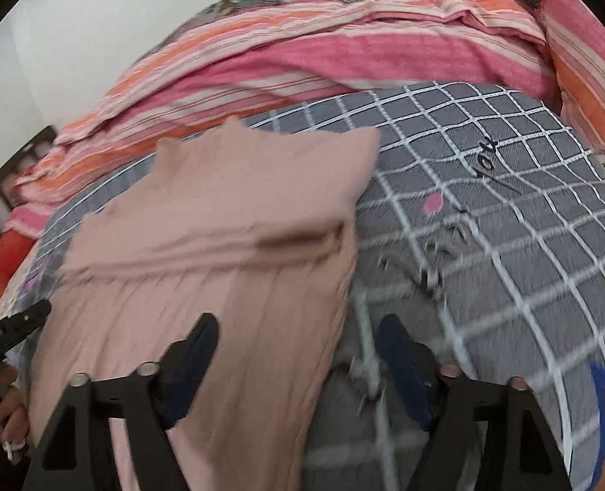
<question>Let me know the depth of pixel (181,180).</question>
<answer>30.2 centimetres</answer>
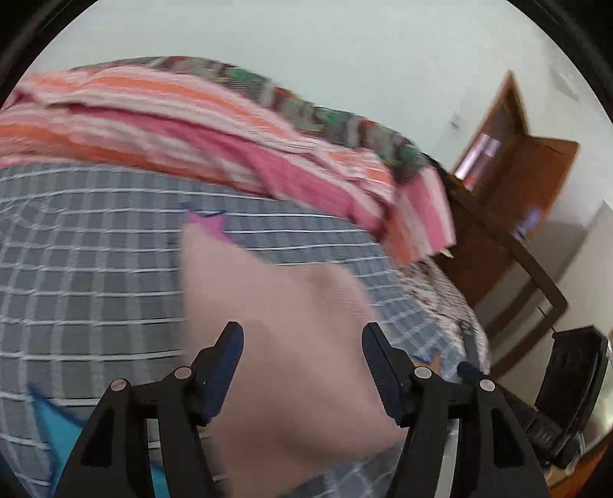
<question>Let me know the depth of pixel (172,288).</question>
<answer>23.9 centimetres</answer>
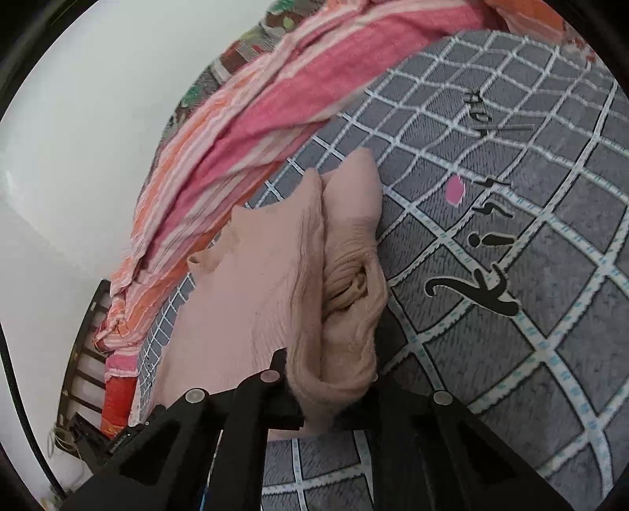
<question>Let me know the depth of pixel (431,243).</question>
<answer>12.1 centimetres</answer>
